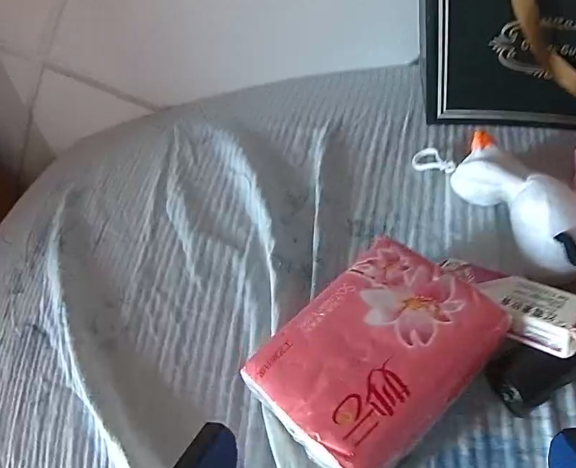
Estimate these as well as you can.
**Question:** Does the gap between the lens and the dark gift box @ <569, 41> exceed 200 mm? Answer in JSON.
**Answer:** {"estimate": true}

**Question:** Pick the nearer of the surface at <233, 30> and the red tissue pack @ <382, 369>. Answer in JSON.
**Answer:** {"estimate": "red tissue pack @ <382, 369>"}

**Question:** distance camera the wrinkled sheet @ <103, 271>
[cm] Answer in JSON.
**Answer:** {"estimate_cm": 36}

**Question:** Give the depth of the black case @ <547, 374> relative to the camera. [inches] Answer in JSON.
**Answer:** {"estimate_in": 8}

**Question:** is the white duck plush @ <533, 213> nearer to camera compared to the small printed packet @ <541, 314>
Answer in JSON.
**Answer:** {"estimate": false}

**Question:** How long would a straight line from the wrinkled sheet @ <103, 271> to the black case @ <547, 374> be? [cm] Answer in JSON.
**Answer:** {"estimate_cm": 35}

